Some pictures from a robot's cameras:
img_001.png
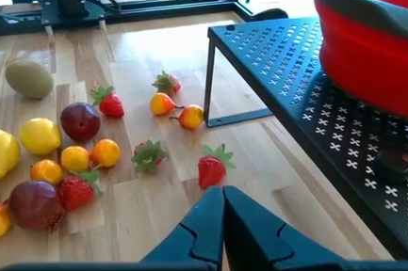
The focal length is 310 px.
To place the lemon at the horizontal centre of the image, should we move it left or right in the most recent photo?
Right.

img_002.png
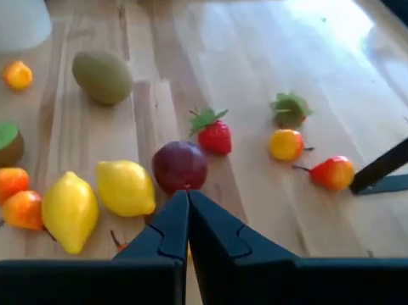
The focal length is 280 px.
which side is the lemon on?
Left.

